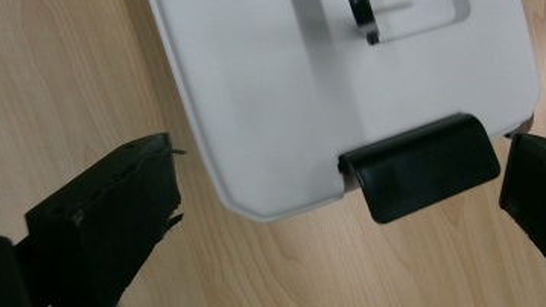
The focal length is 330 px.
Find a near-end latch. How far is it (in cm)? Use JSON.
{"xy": [419, 166], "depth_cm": 14.3}
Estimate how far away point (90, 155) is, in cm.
25.6
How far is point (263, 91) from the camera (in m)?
0.14
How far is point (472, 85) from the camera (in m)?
0.16
